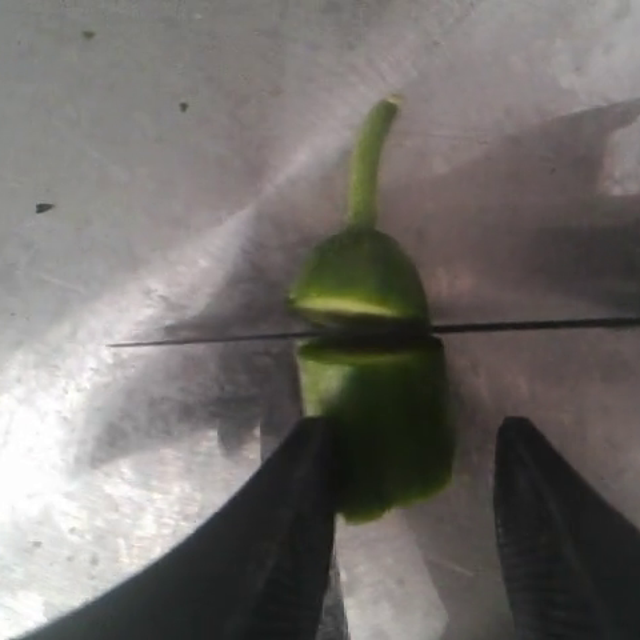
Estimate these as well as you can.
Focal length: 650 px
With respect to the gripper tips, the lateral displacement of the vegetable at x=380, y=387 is 0.6 centimeters to the left.
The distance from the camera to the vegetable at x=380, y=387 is 11.5 centimeters.
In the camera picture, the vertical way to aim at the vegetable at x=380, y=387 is up.
